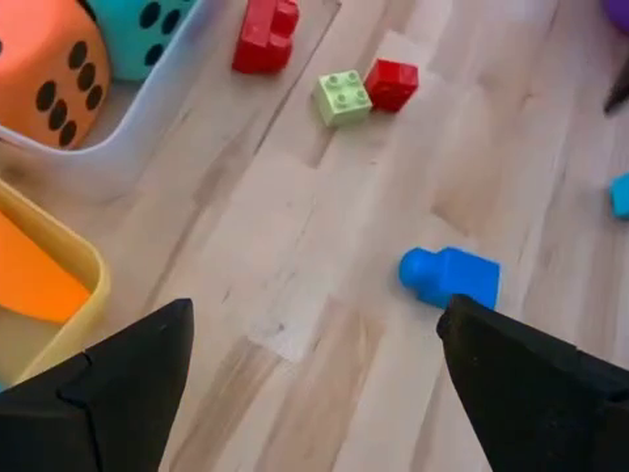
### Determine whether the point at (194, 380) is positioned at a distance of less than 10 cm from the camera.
Nope

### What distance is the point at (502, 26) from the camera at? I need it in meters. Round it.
0.41 m

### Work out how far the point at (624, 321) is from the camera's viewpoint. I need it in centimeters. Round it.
34 cm

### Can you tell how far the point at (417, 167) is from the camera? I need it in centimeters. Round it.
33 cm

